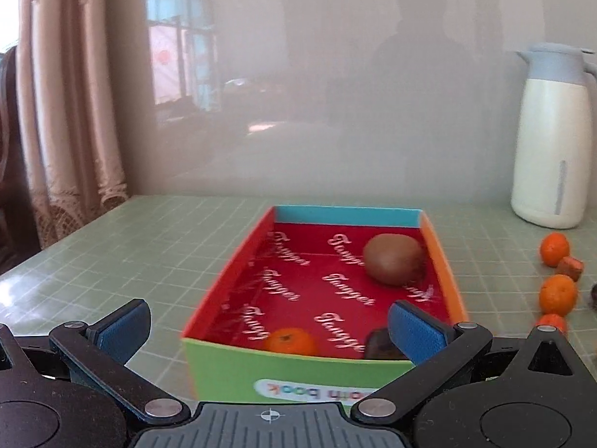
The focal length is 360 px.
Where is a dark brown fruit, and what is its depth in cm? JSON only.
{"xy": [393, 260], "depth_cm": 31.5}
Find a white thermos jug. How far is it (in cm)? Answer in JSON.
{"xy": [553, 157], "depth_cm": 37.9}
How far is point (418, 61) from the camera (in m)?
0.510
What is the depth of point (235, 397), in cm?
19.5
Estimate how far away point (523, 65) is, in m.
0.449
